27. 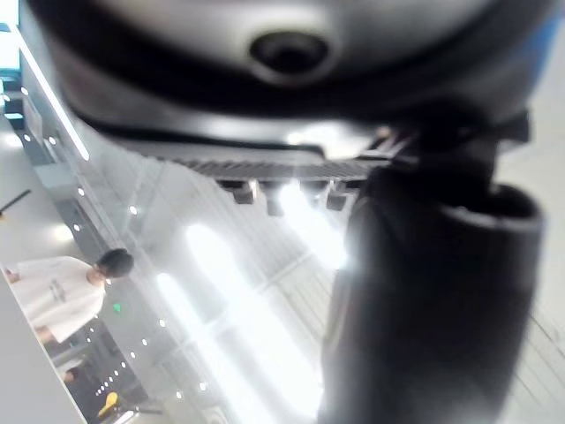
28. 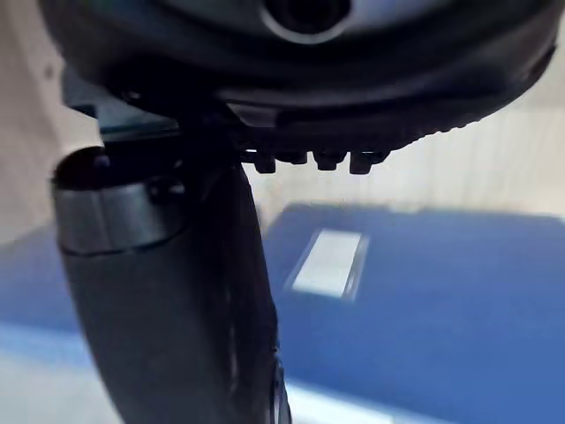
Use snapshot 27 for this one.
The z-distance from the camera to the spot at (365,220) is 0.061 m.
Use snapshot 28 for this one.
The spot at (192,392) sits 0.058 m from the camera.
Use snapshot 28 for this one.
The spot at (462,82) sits 0.042 m from the camera.
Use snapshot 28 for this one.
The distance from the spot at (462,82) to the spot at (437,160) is 0.317 m.
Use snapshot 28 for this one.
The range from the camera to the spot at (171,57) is 0.045 m.
